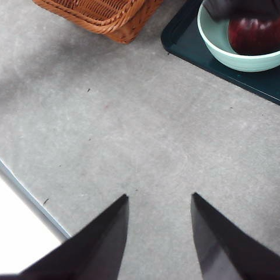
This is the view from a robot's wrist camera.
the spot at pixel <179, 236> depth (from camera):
266 mm
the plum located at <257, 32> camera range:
262 mm
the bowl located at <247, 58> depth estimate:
253 mm
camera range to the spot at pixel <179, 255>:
259 mm
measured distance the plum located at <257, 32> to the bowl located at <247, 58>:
34 mm
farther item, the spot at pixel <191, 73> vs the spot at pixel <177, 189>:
the spot at pixel <191, 73>
